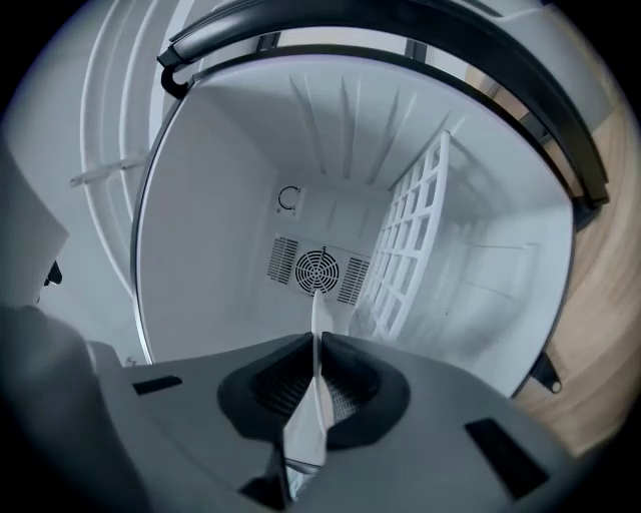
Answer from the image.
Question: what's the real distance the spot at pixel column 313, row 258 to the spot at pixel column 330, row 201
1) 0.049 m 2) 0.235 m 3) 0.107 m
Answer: 3)

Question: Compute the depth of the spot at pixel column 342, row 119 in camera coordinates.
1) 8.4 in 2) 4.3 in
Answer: 2)

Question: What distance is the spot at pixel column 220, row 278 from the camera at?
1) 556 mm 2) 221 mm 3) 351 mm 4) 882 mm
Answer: 2)

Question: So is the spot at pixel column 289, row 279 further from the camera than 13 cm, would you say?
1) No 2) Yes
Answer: 2)

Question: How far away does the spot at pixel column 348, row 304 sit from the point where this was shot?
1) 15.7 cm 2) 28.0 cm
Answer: 2)

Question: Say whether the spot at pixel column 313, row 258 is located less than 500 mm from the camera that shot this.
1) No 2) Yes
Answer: 2)

